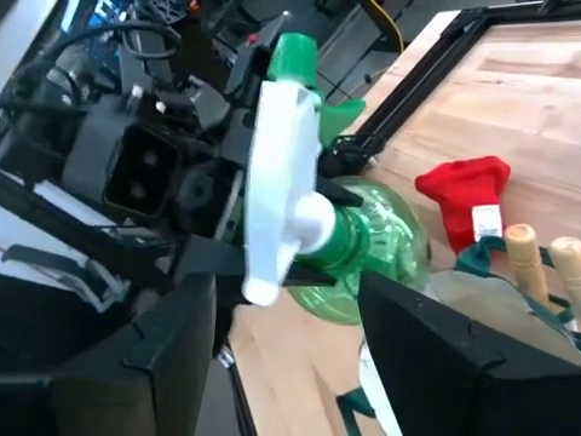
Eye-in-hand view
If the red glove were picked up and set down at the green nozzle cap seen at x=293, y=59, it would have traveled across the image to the left.
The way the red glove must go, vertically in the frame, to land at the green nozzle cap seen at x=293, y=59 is up.
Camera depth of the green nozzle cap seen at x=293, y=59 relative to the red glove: closer.
